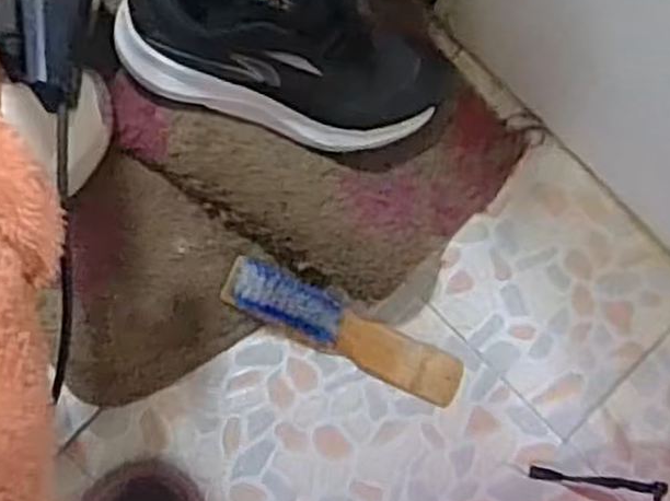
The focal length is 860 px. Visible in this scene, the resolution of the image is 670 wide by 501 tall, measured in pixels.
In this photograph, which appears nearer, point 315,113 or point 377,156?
point 315,113

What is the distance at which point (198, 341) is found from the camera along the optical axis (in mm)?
705

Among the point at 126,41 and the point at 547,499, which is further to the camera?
the point at 547,499

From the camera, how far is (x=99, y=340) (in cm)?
68.5

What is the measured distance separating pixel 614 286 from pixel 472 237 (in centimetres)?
13.4

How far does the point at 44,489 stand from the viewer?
29.6 centimetres

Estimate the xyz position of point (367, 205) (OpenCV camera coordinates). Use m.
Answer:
(0.025, -0.035, 0.682)

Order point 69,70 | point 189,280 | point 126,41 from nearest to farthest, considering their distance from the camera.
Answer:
point 69,70
point 126,41
point 189,280

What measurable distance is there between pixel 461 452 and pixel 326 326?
0.531ft

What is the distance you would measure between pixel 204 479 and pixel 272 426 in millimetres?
71

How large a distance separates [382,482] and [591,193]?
1.010 feet

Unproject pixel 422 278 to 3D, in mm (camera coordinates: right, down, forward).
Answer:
(74, 24, 747)

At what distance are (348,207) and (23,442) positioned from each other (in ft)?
1.420

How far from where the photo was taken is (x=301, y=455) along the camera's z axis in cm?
71.7

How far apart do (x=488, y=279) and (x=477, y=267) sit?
0.014 meters

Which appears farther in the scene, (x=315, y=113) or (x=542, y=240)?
(x=542, y=240)

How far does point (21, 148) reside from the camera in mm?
305

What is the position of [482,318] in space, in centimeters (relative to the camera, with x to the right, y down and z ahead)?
(12.5, 5.9, 75.2)

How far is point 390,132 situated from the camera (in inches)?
27.10

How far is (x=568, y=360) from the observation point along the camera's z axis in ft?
2.499

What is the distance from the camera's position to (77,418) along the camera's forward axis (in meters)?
0.683

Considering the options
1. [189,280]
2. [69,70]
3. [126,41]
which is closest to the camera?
[69,70]

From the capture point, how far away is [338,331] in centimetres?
71.6
